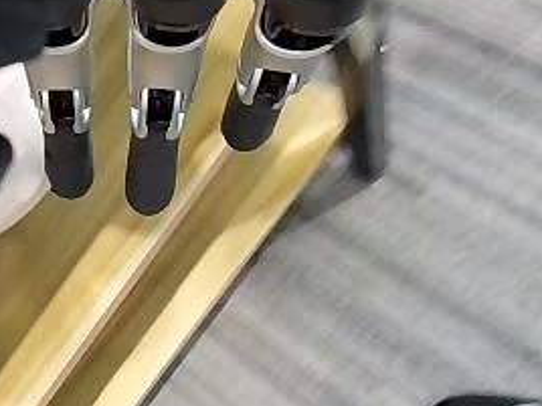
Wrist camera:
<question>Looking at this photo, what's the depth of the spot at <269, 29>?</question>
<answer>134mm</answer>
<question>From where this photo was taken, how far away is the spot at <536, 190>?</question>
<answer>552mm</answer>
<question>The spot at <286, 192> is how far from the camera?</question>
<answer>495mm</answer>
<question>Which is nearer to the camera, would you say: the spot at <298, 310> or the spot at <81, 130>?</question>
<answer>the spot at <81, 130></answer>
<question>How much farther from the camera is the spot at <518, 41> than the spot at <189, 23>?</question>
<answer>454mm</answer>
<question>Straight-line distance, the spot at <298, 310> to the spot at <286, 192>?</question>
<answer>125mm</answer>
<question>If you stretched a string from the spot at <189, 23> straight to the spot at <518, 41>, how long would it be?</question>
<answer>511mm</answer>
